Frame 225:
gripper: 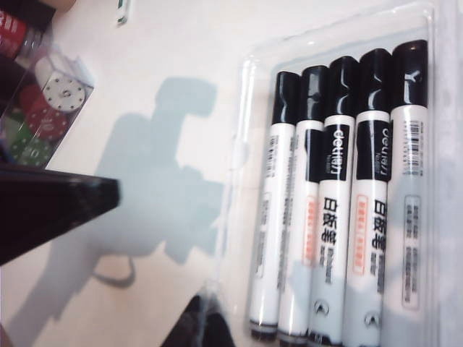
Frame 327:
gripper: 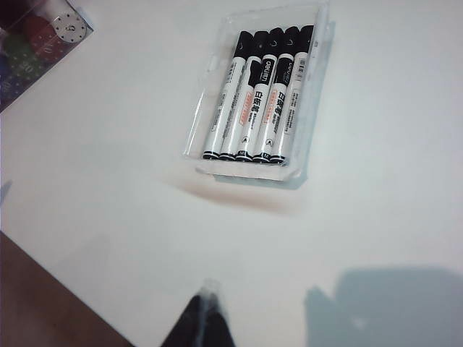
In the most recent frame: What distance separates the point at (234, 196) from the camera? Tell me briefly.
It's 28.3 centimeters away.
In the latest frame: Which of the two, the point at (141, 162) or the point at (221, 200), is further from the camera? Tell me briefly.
That's the point at (141, 162).
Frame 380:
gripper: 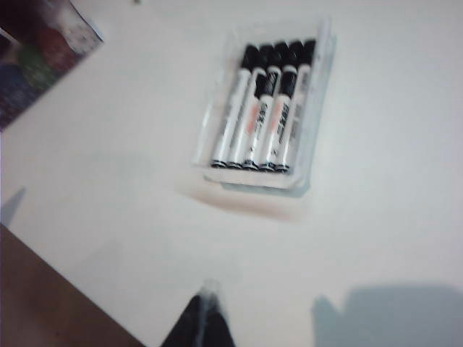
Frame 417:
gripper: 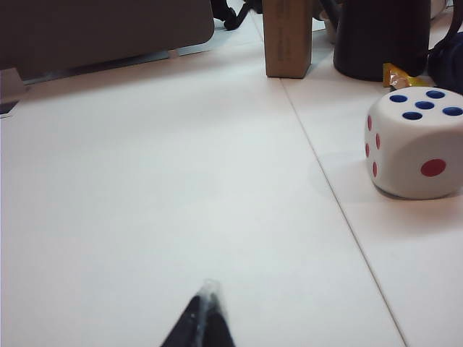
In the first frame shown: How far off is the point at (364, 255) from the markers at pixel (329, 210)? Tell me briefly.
It comes to 2.5 centimeters.
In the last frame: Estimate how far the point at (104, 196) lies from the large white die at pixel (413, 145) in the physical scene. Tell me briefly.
About 34.3 centimeters, straight-line.
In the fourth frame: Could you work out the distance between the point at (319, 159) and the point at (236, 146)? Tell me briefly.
Looks like 11.4 centimeters.
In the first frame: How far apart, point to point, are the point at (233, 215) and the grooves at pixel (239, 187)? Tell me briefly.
It comes to 1.8 centimeters.
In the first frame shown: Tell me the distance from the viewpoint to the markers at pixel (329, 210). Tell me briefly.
Estimated at 15.6 centimeters.
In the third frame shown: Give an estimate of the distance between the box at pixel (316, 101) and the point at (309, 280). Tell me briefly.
Straight line: 16.4 centimeters.
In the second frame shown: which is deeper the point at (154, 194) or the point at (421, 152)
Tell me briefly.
That's the point at (154, 194).
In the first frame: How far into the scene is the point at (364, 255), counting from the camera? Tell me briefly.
About 14.1 centimeters.
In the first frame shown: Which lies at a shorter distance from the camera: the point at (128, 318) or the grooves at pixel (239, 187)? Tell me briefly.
The grooves at pixel (239, 187), it seems.
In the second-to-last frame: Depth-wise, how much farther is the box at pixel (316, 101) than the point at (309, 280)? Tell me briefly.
The box at pixel (316, 101) sits 6.4 centimeters further back.
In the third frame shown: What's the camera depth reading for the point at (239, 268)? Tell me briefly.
Close to 27.2 centimeters.
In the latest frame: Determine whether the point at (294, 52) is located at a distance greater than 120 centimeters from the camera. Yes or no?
no
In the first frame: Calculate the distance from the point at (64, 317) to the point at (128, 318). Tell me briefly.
About 8.9 centimeters apart.
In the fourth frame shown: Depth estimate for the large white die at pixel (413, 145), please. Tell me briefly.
About 28.8 centimeters from the camera.
